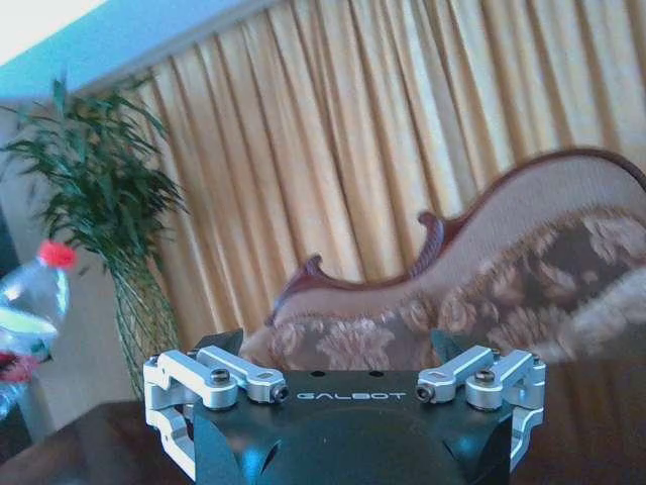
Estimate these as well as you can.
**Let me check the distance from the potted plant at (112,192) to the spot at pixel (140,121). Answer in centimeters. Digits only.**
88.4

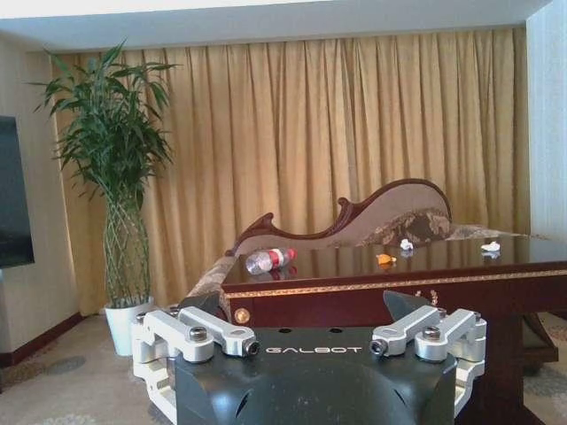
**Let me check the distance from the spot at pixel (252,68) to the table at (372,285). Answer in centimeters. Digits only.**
257.1

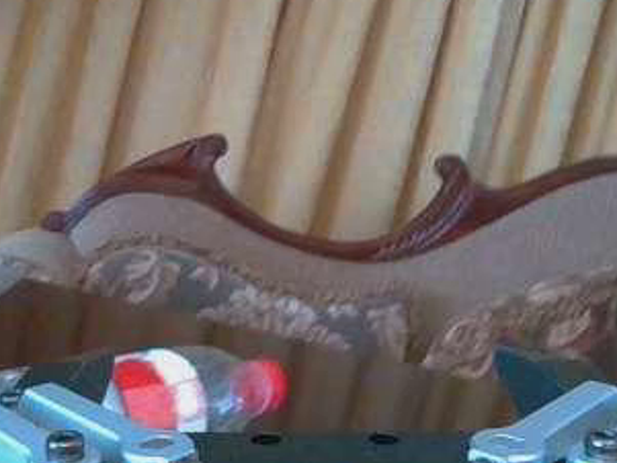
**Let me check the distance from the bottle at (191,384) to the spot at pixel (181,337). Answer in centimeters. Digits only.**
23.9

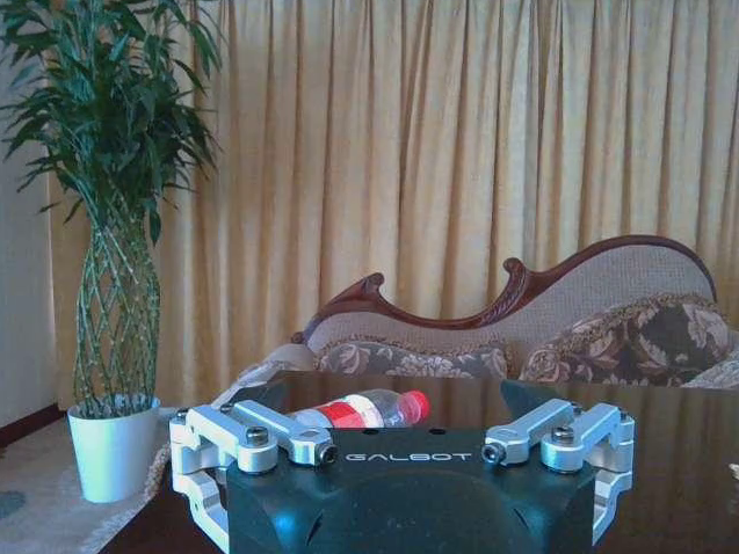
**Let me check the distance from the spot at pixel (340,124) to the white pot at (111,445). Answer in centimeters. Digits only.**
177.9

